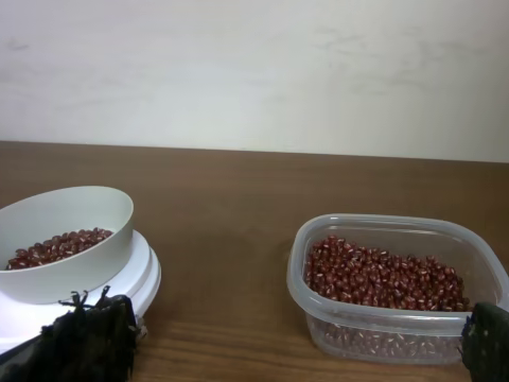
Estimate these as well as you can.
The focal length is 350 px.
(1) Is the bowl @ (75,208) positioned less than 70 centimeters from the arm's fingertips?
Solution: yes
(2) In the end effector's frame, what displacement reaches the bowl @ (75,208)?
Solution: left 22.4 centimeters; down 8.3 centimeters; forward 22.1 centimeters
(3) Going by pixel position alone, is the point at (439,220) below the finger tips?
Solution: no
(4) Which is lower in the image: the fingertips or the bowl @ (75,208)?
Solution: the fingertips
